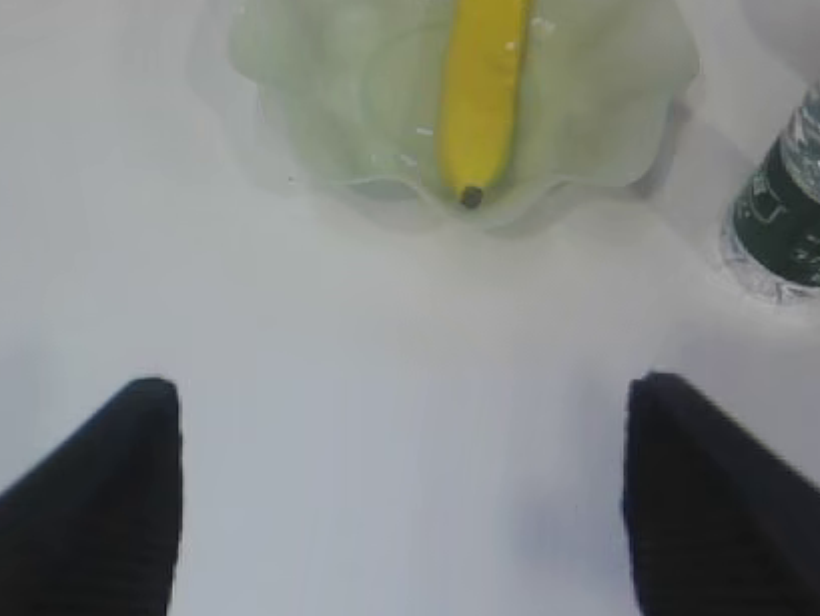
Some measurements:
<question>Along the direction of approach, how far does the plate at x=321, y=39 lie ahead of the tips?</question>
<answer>39.6 cm</answer>
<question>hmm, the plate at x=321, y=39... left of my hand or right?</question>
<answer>Left</answer>
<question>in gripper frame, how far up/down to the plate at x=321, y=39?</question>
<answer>Down 3.8 cm</answer>
